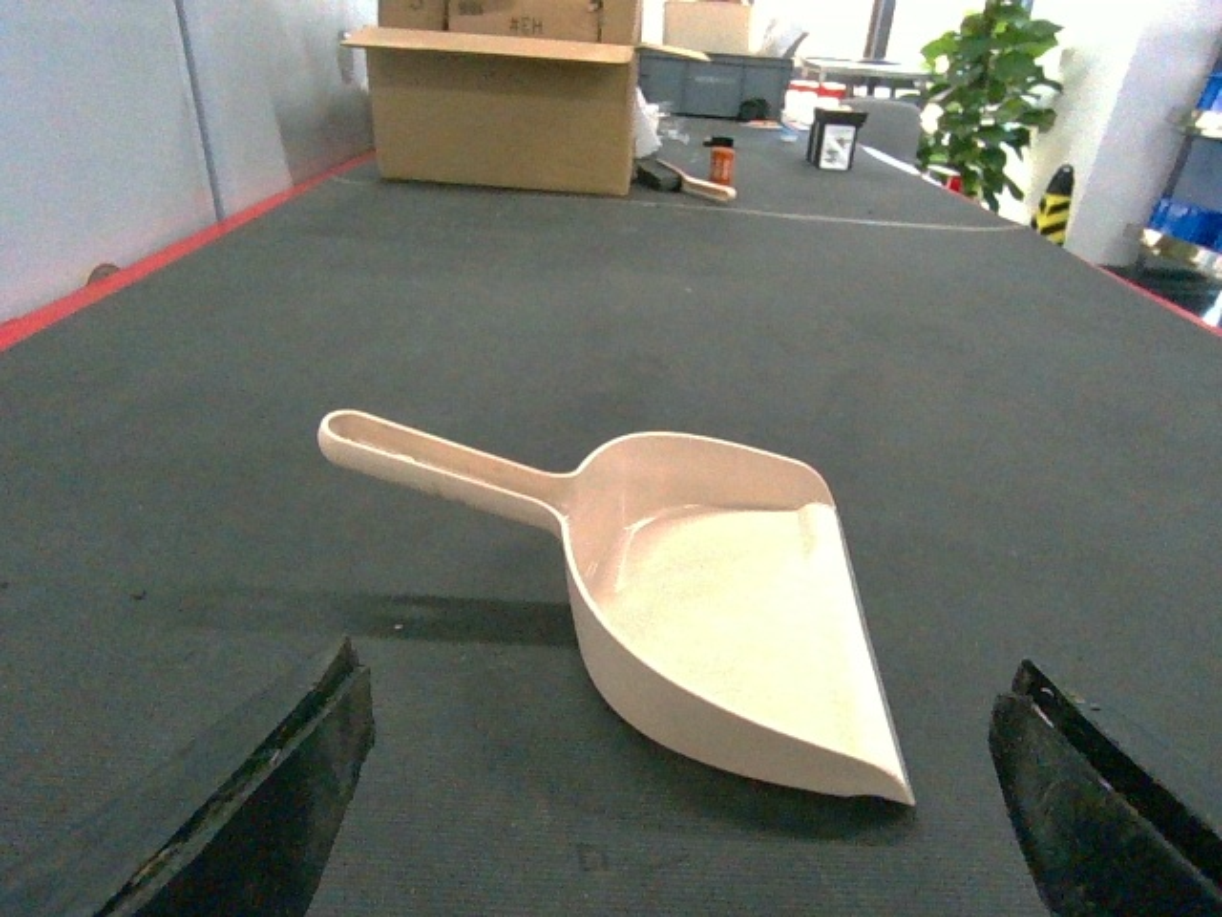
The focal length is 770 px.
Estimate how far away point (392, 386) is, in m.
0.66
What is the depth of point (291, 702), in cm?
8.5
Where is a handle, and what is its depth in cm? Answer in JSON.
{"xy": [367, 444], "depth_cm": 38.9}
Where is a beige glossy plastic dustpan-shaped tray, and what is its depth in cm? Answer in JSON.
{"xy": [718, 619], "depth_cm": 41.7}
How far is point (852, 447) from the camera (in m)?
0.61
